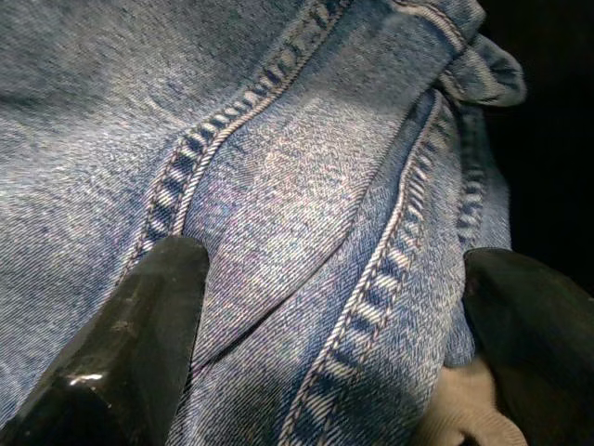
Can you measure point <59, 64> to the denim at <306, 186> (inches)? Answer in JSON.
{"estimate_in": 3.4}
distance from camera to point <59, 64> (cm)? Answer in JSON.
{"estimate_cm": 11.5}
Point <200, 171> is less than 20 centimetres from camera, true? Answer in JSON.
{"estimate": true}
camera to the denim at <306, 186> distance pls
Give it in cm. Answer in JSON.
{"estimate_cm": 10.0}
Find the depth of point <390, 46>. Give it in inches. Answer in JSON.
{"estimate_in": 4.5}
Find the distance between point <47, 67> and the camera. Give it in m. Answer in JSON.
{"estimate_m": 0.114}
